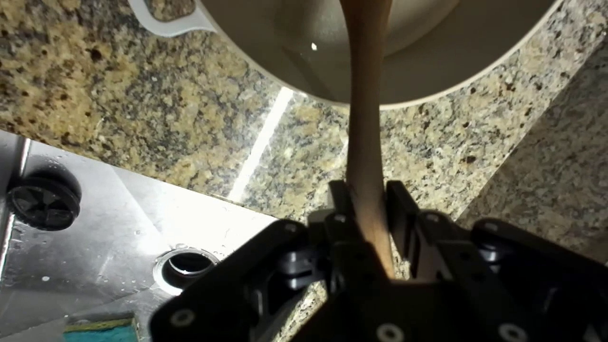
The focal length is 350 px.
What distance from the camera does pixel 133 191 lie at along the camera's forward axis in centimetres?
51.5

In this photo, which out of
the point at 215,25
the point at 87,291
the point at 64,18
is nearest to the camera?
the point at 215,25

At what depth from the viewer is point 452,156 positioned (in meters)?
0.387

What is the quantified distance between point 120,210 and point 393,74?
17.91 inches

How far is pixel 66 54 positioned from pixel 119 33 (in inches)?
1.83

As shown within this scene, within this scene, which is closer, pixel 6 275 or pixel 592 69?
pixel 592 69

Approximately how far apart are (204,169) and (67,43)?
0.150 m

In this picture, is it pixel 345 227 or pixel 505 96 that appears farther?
pixel 505 96

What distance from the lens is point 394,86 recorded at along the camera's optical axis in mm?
246

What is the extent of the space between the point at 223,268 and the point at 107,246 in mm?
548

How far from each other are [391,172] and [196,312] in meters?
0.326

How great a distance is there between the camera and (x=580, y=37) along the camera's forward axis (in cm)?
34.4

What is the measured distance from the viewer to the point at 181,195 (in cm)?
52.9

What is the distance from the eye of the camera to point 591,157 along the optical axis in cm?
32.1

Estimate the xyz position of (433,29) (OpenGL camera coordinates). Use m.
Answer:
(0.105, 0.117, -0.286)

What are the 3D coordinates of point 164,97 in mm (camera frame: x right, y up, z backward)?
(-125, 66, -306)

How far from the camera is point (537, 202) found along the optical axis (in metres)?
0.351

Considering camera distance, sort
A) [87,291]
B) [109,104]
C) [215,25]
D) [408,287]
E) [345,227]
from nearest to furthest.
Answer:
1. [408,287]
2. [345,227]
3. [215,25]
4. [109,104]
5. [87,291]

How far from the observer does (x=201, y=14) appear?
187 millimetres

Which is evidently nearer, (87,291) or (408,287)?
(408,287)

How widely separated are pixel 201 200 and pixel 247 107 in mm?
263

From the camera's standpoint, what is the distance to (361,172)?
16.0cm

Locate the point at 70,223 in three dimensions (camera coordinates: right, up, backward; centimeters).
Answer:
(-33.2, -7.4, -49.2)
